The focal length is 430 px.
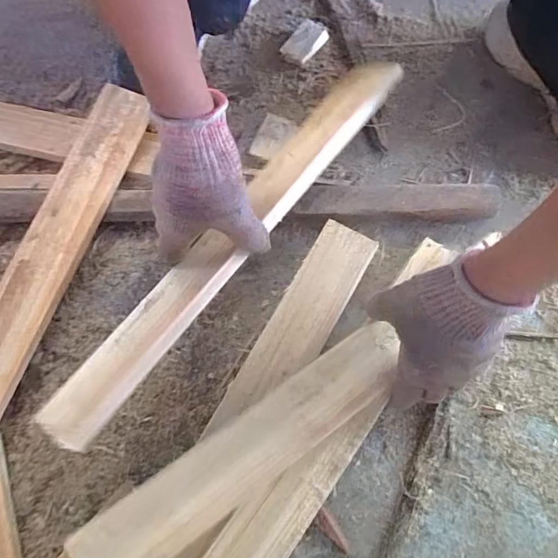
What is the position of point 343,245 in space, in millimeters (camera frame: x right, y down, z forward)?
(72, -36, 469)

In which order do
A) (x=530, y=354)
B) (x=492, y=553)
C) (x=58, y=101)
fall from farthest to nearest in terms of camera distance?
(x=58, y=101), (x=530, y=354), (x=492, y=553)

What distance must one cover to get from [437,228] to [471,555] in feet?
1.092

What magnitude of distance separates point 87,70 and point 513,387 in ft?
2.178

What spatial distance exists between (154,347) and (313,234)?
228mm

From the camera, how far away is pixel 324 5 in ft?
1.978

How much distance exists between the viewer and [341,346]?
1.367 feet

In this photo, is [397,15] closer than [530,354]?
No

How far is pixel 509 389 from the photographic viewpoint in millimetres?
440

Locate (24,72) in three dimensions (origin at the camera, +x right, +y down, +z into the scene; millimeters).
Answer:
(-347, -282, 614)

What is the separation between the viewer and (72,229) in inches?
19.00

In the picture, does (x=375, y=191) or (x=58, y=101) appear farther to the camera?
(x=58, y=101)

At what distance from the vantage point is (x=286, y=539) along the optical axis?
0.388 m

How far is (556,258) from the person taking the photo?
0.782ft

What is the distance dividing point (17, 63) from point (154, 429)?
1.759 ft

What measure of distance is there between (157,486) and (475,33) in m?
0.660

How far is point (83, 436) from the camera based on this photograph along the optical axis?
343 mm

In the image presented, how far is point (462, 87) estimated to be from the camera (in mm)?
551

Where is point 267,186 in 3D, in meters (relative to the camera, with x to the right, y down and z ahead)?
(-0.011, -0.094, 0.442)

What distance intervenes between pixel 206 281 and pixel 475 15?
0.533m

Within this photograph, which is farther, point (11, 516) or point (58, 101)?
point (58, 101)

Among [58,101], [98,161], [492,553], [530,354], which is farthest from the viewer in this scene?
[58,101]

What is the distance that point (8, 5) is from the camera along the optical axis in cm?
65.7
